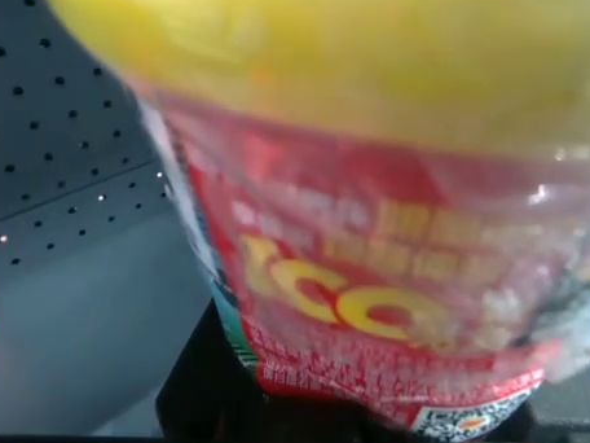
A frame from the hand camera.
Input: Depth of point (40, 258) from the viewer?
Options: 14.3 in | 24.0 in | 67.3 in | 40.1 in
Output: 14.3 in
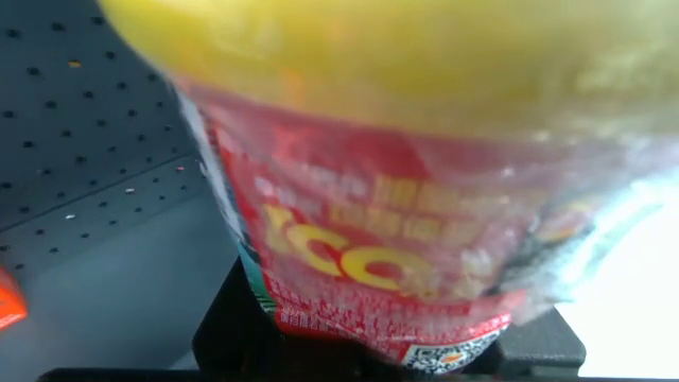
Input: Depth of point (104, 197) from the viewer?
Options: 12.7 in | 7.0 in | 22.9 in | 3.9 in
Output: 12.7 in
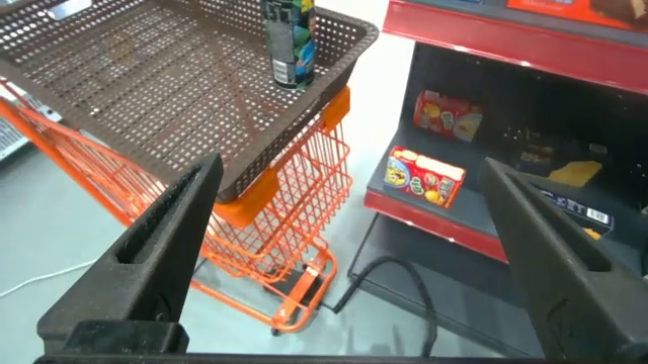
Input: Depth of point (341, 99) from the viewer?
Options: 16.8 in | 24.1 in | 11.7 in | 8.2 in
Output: 16.8 in
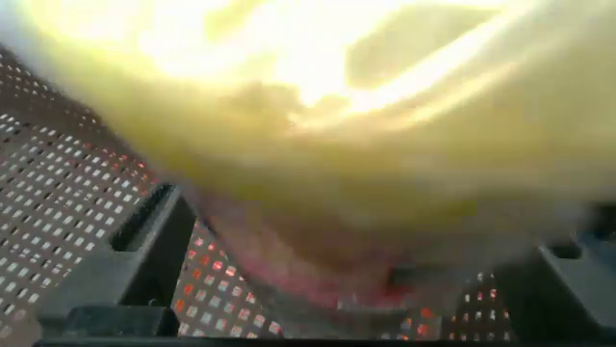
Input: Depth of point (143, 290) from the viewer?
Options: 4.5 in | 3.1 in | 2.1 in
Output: 3.1 in
